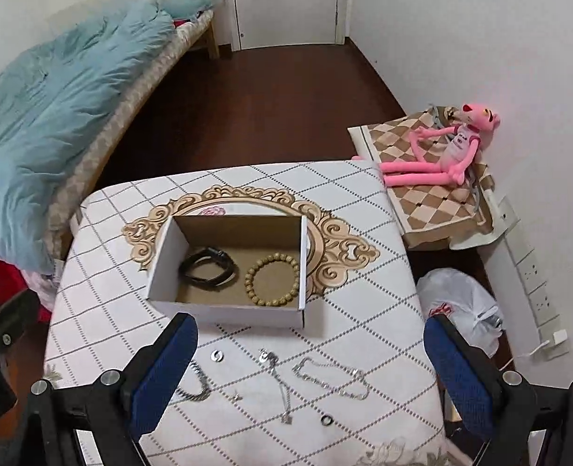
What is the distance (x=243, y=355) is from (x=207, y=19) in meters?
1.94

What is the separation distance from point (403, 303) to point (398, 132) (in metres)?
0.70

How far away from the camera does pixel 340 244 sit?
0.41 m

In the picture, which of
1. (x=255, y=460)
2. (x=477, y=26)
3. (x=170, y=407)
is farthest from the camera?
(x=477, y=26)

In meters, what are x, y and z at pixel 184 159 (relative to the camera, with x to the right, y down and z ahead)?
(-0.471, -0.336, 1.241)

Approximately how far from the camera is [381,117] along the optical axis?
1359 mm

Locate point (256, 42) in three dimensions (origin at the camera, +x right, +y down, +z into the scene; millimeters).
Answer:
(-278, -1571, 2014)

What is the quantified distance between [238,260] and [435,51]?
1036 millimetres

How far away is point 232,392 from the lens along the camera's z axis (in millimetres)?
300

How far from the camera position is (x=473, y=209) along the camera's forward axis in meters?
0.70

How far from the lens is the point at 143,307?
1.207ft

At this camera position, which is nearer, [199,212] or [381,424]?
[381,424]

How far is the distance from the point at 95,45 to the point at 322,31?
170.5 centimetres

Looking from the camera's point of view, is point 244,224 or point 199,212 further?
point 199,212

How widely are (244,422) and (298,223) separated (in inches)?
9.87

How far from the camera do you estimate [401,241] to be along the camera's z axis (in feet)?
1.33

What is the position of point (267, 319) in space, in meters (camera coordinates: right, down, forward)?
(-0.022, 0.096, 0.314)

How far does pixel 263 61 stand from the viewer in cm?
185.7

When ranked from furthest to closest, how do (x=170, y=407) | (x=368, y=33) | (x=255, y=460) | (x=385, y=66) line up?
1. (x=368, y=33)
2. (x=385, y=66)
3. (x=170, y=407)
4. (x=255, y=460)

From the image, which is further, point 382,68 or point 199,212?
point 382,68

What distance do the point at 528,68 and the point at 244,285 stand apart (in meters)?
0.77

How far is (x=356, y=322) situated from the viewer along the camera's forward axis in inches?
13.37

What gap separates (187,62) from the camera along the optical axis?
1999mm
